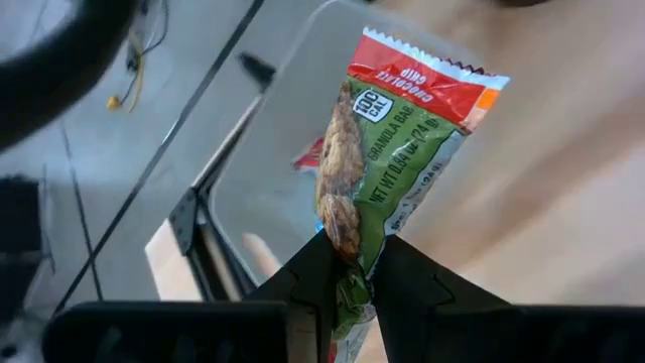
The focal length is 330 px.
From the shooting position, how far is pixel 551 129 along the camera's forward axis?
21.6 centimetres

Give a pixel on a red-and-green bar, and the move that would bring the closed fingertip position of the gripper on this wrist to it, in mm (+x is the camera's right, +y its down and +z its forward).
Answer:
[387,151], offset (6, -28, -25)

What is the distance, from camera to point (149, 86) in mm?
2133

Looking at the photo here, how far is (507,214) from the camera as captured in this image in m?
0.227

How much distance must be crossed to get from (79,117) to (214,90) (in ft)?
6.311

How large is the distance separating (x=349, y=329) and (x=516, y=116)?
0.207 meters

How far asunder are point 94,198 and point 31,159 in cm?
164.5

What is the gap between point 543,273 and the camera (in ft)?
0.692

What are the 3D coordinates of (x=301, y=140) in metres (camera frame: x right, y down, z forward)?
(-0.021, -0.040, 0.299)

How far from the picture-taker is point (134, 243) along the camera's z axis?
2.049 meters

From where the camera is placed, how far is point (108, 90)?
8.290 ft

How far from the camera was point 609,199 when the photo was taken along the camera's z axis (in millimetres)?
195

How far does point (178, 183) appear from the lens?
5.993 feet

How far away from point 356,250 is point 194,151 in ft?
6.045

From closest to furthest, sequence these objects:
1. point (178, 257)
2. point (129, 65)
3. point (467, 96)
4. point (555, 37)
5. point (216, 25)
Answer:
point (467, 96)
point (555, 37)
point (178, 257)
point (216, 25)
point (129, 65)

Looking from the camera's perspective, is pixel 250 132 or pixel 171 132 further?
pixel 171 132

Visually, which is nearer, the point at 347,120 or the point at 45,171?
the point at 347,120

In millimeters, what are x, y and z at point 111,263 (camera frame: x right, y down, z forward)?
(-1462, 540, 2211)
